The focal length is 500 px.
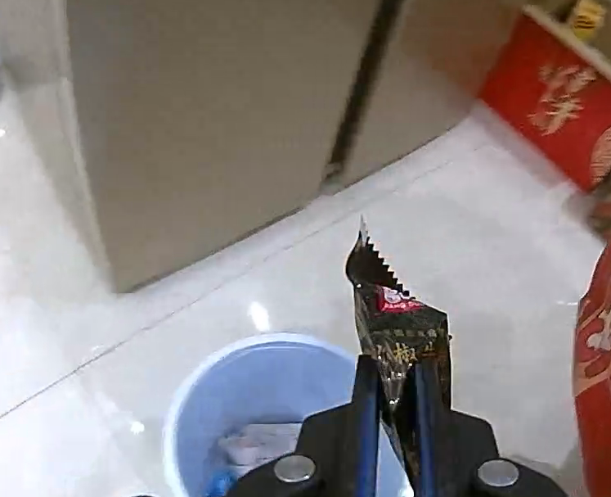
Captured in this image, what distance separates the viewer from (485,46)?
0.93 metres

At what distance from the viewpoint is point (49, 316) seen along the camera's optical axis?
0.72m

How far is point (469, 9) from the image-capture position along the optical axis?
760 mm

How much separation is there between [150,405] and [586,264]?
922 mm

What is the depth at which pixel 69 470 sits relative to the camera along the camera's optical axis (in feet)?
1.98

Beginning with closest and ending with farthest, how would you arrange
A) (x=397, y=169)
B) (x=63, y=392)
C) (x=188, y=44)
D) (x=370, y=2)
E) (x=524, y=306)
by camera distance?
(x=188, y=44) → (x=370, y=2) → (x=63, y=392) → (x=524, y=306) → (x=397, y=169)

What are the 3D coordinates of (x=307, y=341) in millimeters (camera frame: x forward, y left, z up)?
(518, -1, -96)

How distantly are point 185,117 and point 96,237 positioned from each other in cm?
21.1

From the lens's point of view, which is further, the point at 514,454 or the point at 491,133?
the point at 491,133

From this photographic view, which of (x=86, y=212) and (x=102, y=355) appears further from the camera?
(x=102, y=355)

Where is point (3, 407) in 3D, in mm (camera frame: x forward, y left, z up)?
(631, 461, -228)

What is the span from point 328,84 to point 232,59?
0.625 ft

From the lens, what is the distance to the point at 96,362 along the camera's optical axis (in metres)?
0.70

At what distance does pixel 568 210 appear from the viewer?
108.7 centimetres

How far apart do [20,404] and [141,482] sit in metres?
0.22

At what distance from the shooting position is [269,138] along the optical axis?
2.301 ft

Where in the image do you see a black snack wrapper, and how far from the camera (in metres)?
(394, 333), 0.121 metres

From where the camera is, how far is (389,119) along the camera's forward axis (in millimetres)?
877
